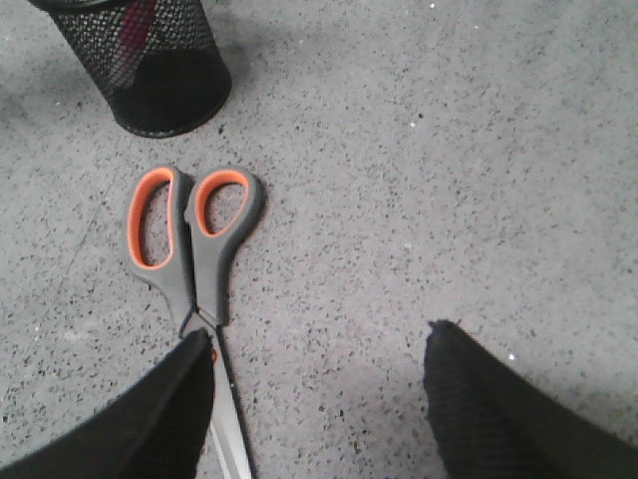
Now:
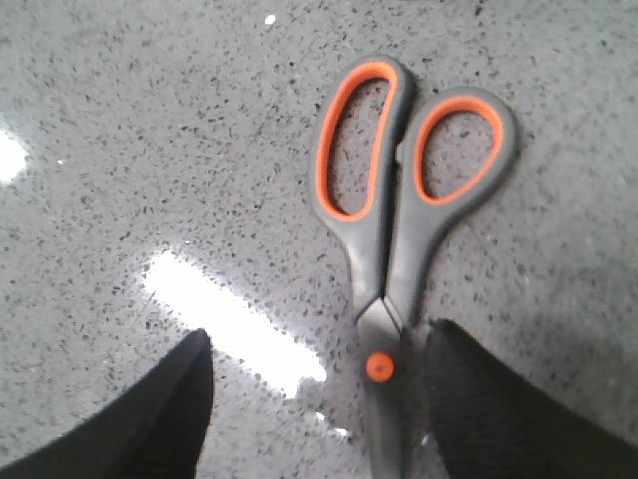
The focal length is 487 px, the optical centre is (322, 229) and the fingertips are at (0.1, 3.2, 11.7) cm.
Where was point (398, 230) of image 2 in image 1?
[196, 261]
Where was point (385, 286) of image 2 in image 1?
[197, 302]
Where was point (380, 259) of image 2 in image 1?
[188, 286]
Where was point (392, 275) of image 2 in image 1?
[199, 292]
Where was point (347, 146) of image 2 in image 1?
[152, 228]
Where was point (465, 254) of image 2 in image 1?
[250, 265]
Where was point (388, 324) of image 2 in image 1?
[205, 327]
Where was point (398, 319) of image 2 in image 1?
[212, 321]
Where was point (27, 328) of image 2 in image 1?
out of view
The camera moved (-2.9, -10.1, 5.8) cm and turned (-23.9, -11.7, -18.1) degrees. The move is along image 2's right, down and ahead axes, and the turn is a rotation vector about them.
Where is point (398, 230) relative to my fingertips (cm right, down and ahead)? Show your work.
In image 1: (196, 261)
Lens distortion: small
Without the rotation = (196, 261) rotated by (23.9, 11.7, 18.1) degrees = (322, 28)
Disparity in y = 28 - 230 = -202 px
Pixels from centre = 28 - 229 = -201 px
Depth = (focal length × move down - pixels from centre × move ahead) / disparity = (487 × (-10.1) - (-201) × 5.8) / (-202) = (-4918.7 - (-1165.8)) / (-202) = -3752.9 / (-202) = 18.6 cm
Right of the camera = (x - centre x) × depth / focal length = (398 - 322) × 18.6 / 487 = 2.9 cm
Down from the camera = (y - centre y) × depth / focal length = (230 - 229) × 18.6 / 487 = 0.0 cm
Offset = (right, down, depth) - fingertips = (2.9, 0.0, 18.6) - (0.1, 3.2, 11.7) = (2.8, -3.2, 6.9) cm
Between the fingers? no
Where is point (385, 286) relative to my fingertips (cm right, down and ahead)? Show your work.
In image 1: (197, 302)
Lens distortion: small
Without the rotation = (197, 302) rotated by (23.9, 11.7, 18.1) degrees = (312, 71)
Disparity in y = 71 - 286 = -215 px
Pixels from centre = 71 - 229 = -158 px
Depth = (focal length × move down - pixels from centre × move ahead) / disparity = (487 × (-10.1) - (-158) × 5.8) / (-215) = (-4918.7 - (-916.4)) / (-215) = -4002.3 / (-215) = 18.6 cm
Right of the camera = (x - centre x) × depth / focal length = (385 - 322) × 18.6 / 487 = 2.4 cm
Down from the camera = (y - centre y) × depth / focal length = (286 - 229) × 18.6 / 487 = 2.2 cm
Offset = (right, down, depth) - fingertips = (2.4, 2.2, 18.6) - (0.1, 3.2, 11.7) = (2.3, -1.0, 6.9) cm
Between the fingers? no
